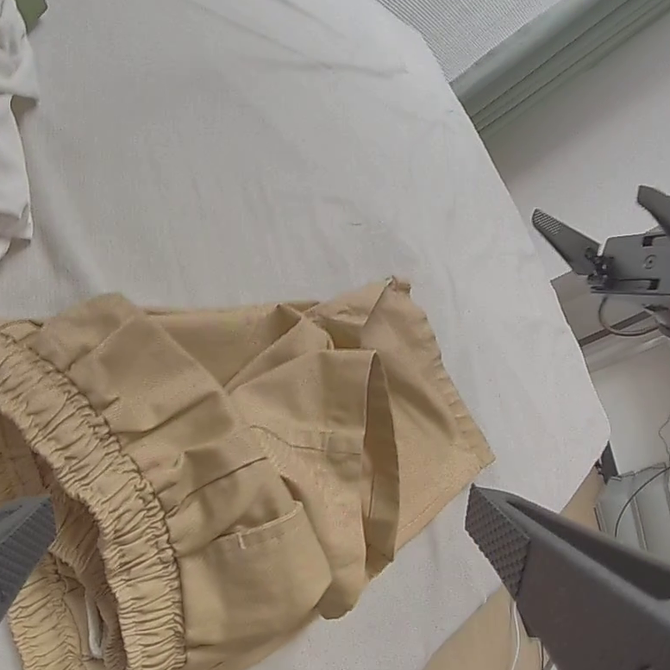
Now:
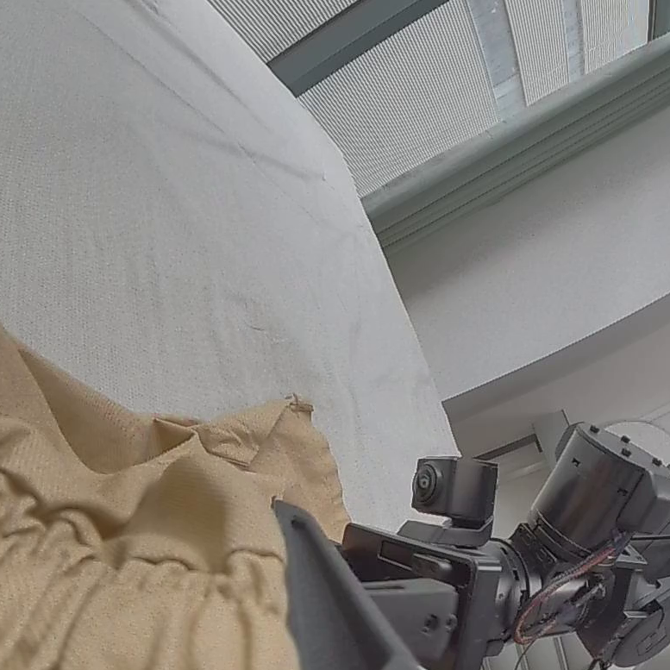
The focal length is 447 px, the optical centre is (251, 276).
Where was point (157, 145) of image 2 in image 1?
[245, 81]
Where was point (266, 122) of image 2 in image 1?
[339, 29]
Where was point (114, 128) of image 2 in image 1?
[206, 77]
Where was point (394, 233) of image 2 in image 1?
[498, 107]
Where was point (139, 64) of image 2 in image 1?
[212, 10]
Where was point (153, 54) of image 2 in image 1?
out of view
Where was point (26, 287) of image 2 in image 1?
[172, 221]
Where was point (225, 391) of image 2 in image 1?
[333, 278]
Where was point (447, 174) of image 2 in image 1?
[536, 44]
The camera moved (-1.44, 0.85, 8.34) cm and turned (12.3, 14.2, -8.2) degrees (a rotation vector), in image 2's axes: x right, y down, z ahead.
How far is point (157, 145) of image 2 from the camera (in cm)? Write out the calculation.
Same point in image 1: (245, 81)
Lens distortion: too large to triangulate
Depth ≈ 44.4 cm
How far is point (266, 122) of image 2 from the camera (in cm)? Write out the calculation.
Same point in image 1: (339, 29)
Lens distortion: too large to triangulate
Depth ≈ 85.6 cm
